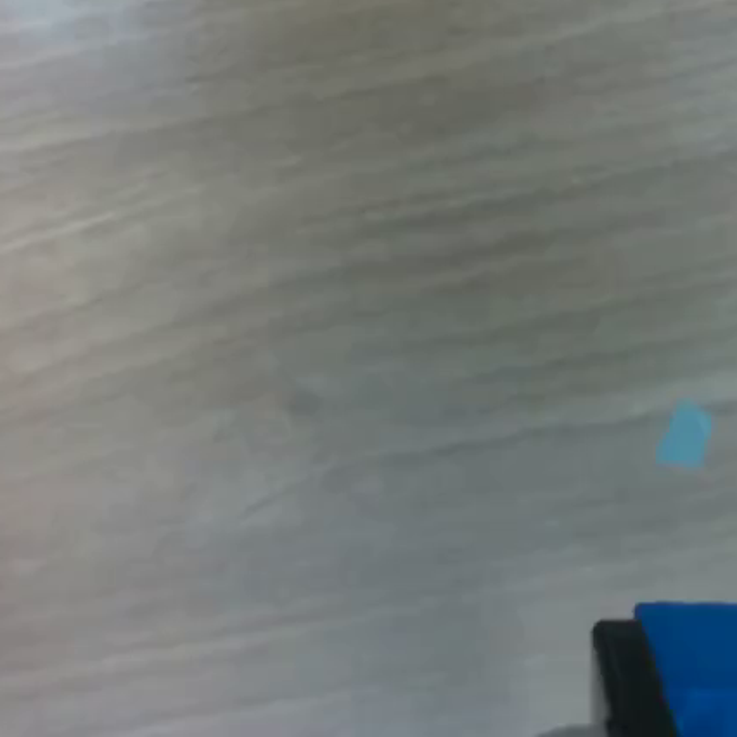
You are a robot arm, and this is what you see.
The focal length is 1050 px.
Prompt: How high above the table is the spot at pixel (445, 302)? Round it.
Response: Its height is 0 centimeters.

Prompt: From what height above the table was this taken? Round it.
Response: The camera is at 22 centimeters.

